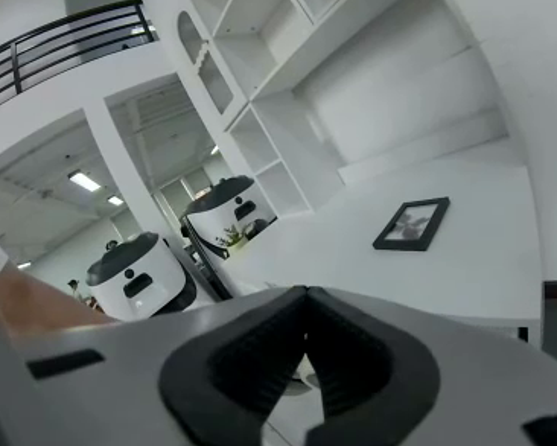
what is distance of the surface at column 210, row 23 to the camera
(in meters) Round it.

0.72 m

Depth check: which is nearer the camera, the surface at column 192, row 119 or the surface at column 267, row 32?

the surface at column 267, row 32

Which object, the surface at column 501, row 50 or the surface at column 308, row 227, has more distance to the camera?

the surface at column 308, row 227

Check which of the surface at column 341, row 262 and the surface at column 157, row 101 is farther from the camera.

the surface at column 157, row 101

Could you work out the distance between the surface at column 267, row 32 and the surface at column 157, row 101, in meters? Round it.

2.37 m

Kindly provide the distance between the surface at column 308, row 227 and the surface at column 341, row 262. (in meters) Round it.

0.33 m

